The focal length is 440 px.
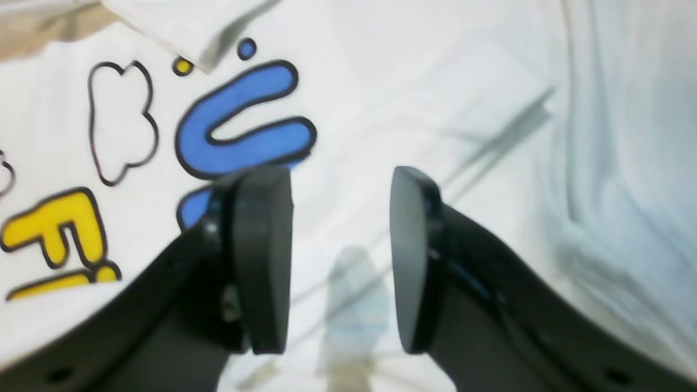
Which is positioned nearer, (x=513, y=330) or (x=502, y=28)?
(x=513, y=330)

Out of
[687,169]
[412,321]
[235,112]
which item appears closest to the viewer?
[412,321]

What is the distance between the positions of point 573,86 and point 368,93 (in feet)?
0.277

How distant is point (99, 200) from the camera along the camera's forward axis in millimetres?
235

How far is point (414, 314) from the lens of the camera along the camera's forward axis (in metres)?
0.092

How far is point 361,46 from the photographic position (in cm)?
20.6

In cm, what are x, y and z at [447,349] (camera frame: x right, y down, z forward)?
(2.0, 3.1, 8.7)

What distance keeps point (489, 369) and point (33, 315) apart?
24.9 centimetres

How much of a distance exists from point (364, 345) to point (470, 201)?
0.243 ft

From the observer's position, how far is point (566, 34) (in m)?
0.178

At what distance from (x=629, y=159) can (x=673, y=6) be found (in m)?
0.065

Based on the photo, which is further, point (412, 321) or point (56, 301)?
point (56, 301)

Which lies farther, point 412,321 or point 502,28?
point 502,28

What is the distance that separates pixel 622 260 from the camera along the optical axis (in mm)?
153

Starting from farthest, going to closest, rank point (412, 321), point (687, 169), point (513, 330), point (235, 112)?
point (235, 112), point (687, 169), point (412, 321), point (513, 330)

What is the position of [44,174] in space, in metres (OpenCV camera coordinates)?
(-0.168, -0.012, 0.249)

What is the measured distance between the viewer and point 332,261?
0.191 metres

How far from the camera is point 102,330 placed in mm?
66

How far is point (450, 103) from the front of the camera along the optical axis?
0.185 metres

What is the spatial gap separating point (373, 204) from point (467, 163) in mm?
43

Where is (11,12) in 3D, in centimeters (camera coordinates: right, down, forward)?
(-19.9, -10.8, 27.0)

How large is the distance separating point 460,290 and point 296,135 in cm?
14.4

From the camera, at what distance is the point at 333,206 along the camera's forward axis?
19.5 cm
